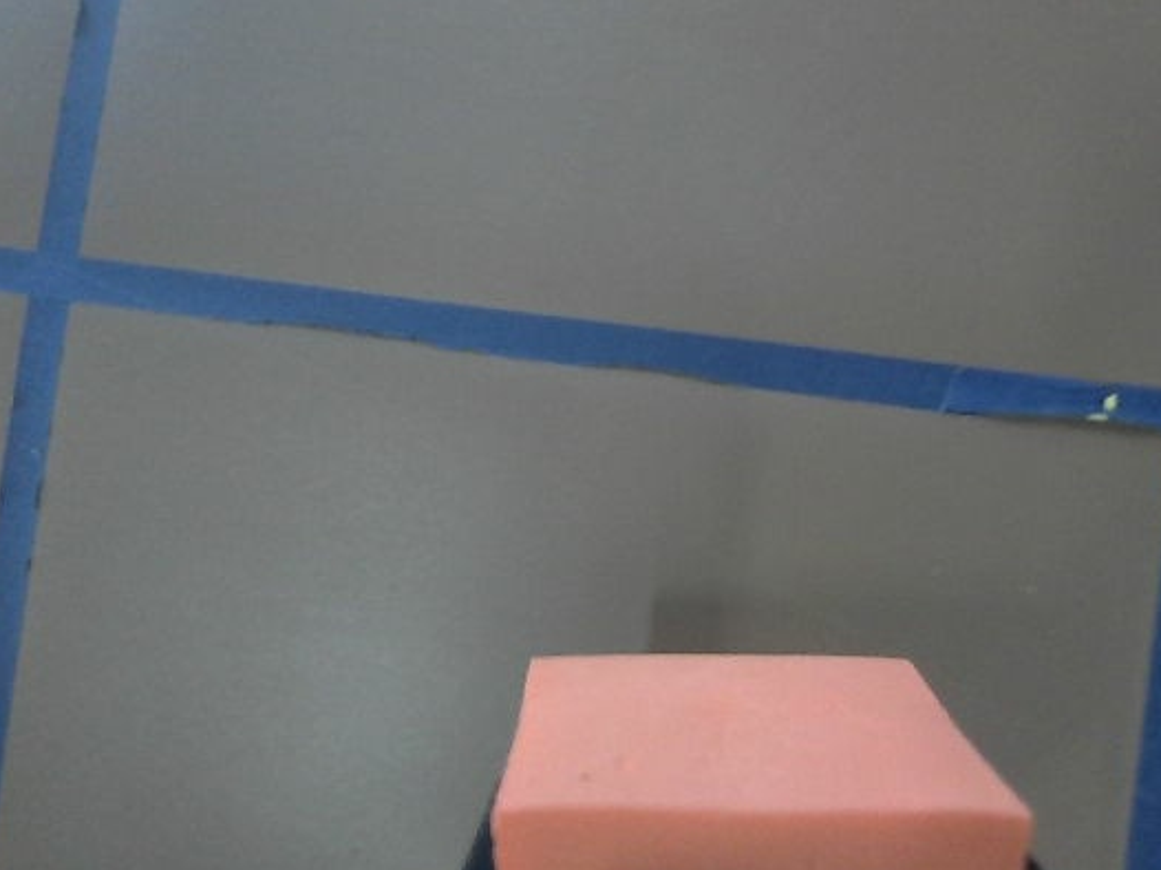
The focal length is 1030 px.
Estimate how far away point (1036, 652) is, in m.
0.20
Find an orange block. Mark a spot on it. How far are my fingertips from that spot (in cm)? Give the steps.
Where the fingertips would meet: at (729, 825), depth ≈ 16.0 cm
Orange block: at (716, 818), depth ≈ 12.0 cm
Ahead = object depth − fingertip depth = 12.0 − 16.0 = -4.0 cm
Right of the fingertips ≈ -0.5 cm
Down from the fingertips ≈ -1.6 cm
Total distance = √(ahead² + right² + down²) = √((-4.0)² + (-0.5)² + (-1.6)²) = 4.3 cm
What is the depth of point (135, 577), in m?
0.22
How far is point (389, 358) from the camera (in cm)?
21.6
